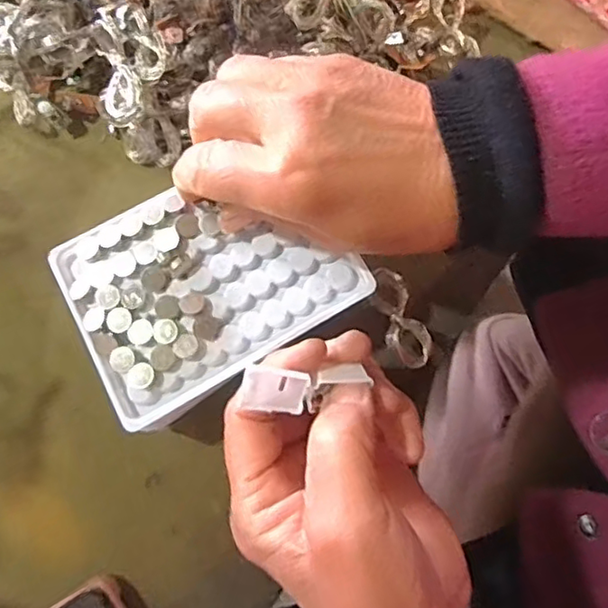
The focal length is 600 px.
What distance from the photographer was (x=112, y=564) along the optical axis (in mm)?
313

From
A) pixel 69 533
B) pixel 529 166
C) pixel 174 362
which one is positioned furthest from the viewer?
pixel 69 533

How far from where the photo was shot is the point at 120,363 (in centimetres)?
27.9

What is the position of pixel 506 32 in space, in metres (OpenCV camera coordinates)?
(0.121, -0.162, 0.332)

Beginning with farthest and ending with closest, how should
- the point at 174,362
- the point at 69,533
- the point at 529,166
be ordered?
the point at 69,533
the point at 174,362
the point at 529,166

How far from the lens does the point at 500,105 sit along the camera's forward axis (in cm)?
21.0

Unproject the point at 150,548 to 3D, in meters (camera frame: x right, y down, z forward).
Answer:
(-0.074, 0.115, 0.314)

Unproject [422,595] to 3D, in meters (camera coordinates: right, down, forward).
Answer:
(0.043, 0.103, 0.235)

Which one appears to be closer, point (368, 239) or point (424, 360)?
point (368, 239)

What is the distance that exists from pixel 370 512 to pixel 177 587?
0.131 m

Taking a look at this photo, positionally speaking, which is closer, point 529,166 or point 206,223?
point 529,166

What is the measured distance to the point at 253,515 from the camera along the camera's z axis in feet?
0.833

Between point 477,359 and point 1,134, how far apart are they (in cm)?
61.5

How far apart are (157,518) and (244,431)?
0.088 m

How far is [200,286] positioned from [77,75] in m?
0.149

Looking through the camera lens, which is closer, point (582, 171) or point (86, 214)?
point (582, 171)

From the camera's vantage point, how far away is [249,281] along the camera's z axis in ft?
0.944

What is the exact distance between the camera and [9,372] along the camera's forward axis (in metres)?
0.322

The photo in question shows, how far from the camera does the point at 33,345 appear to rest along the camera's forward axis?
31.9cm

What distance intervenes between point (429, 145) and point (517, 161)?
3.2 cm

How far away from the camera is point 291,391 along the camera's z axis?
0.258m

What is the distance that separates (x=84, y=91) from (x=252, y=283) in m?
0.157

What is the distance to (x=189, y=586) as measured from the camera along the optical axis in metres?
0.311
